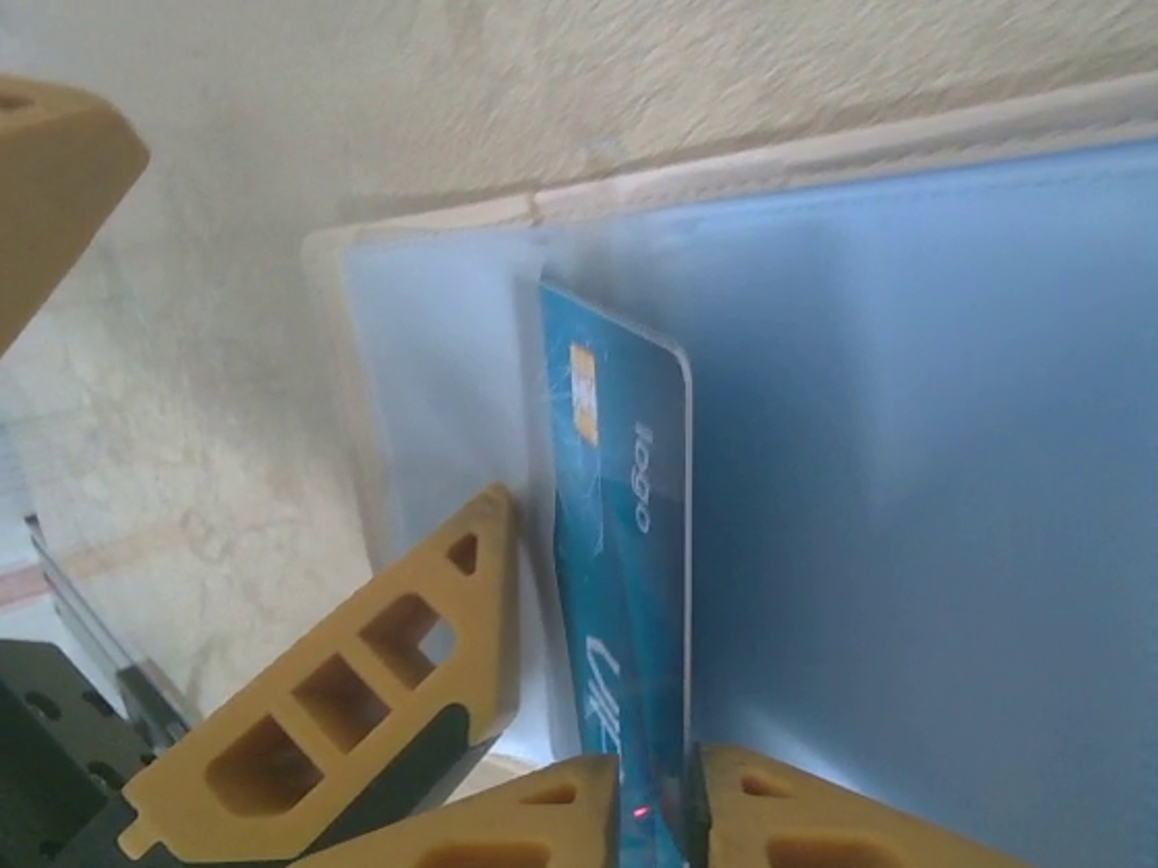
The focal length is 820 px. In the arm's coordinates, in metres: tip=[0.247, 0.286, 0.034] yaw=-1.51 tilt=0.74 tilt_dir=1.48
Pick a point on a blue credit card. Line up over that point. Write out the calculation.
Blue credit card: pixel (620, 537)
Going straight down, the gripper lands at: (769, 705)
Error right in the image ≈ -0.018 m
Error up in the image ≈ 0.022 m
Image right, in the arm's axes = (cos(yaw), sin(yaw)) = (cos(-1.51), sin(-1.51)) = (0.061, -0.998)
Image up, in the arm's axes = (-sin(yaw), cos(yaw)) = (0.998, 0.061)
Move = error right × image right + error up × image up = -0.018 × (0.061, -0.998) + 0.022 × (0.998, 0.061) = (0.021, 0.019) m
Goal = tip + move = (0.247, 0.286) + (0.021, 0.019) = (0.268, 0.305) m
Distance to move = √(0.021² + 0.019²) = 0.028 m
Lined up to begin with (within 0.02 m)? 0.028 ≥ 0.02, so no
